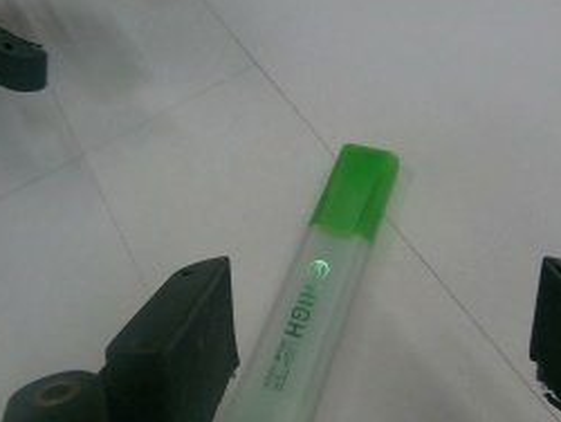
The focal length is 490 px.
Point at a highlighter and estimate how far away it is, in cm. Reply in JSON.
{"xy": [272, 407], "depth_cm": 14.5}
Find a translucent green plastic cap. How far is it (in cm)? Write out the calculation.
Pixel: (348, 212)
Edges: (329, 180), (385, 202)
Size in pixels = sqrt((385 - 329)^2 + (202 - 180)^2) = 60 px
True size: about 2.2 cm
Depth = focal length * true size / size in pixels = 490 * 2.2 / 60 = 18.0 cm
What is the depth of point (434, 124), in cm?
20.7
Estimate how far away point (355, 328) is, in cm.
17.0
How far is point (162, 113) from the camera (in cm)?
22.9
